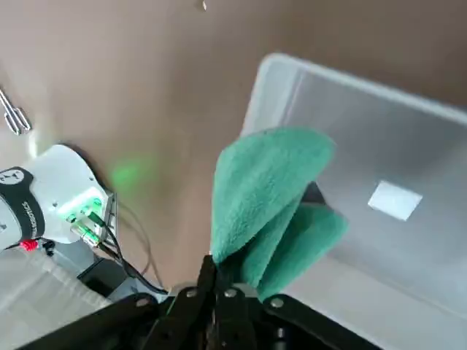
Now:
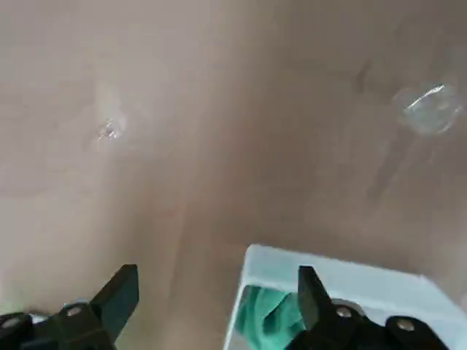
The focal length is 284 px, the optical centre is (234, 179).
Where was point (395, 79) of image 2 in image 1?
out of view
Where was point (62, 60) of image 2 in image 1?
out of view
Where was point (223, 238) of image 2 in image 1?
[270, 41]
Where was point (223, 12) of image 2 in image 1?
out of view
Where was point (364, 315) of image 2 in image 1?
on the gripper
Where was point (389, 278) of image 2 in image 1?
out of view
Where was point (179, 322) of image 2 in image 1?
[203, 177]
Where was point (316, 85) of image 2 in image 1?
out of view
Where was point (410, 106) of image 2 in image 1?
out of view
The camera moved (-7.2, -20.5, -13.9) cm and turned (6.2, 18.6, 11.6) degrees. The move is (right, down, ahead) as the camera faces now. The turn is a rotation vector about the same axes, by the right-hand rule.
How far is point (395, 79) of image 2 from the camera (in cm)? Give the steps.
Same point in image 1: out of view, so can't triangulate
Depth ≈ 34.6 cm
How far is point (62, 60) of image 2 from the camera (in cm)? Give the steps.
Same point in image 1: out of view, so can't triangulate
Depth ≈ 36.4 cm
